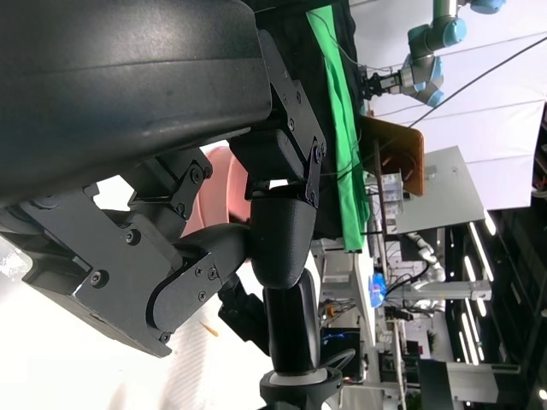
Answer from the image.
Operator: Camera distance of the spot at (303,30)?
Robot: Its depth is about 854 mm.
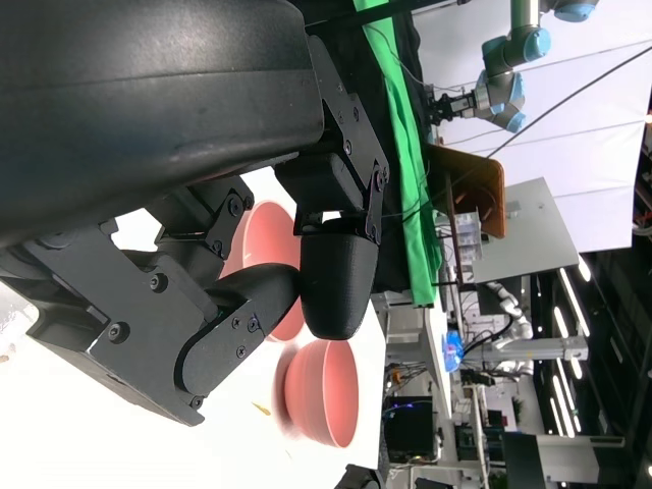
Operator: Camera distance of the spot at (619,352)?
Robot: Its depth is about 3826 mm.
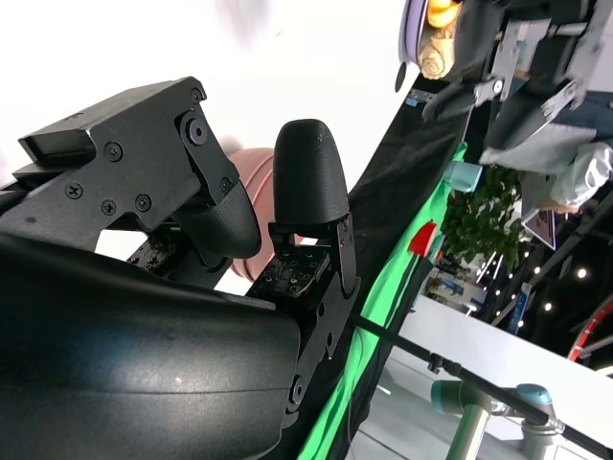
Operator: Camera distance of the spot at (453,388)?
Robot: Its depth is about 1670 mm.
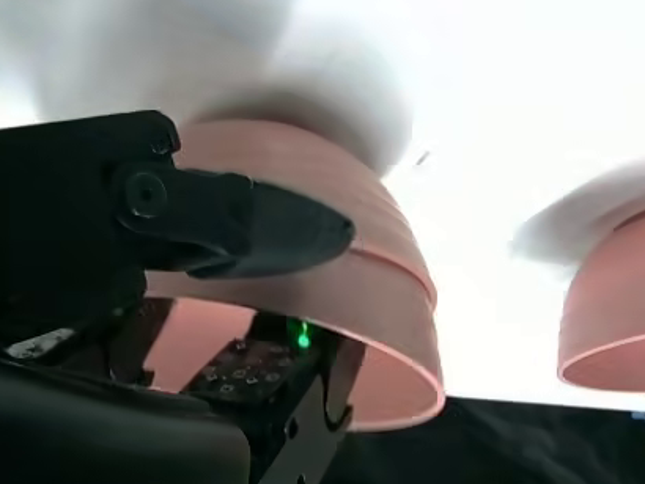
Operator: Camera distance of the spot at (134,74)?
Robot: Its depth is about 180 mm.
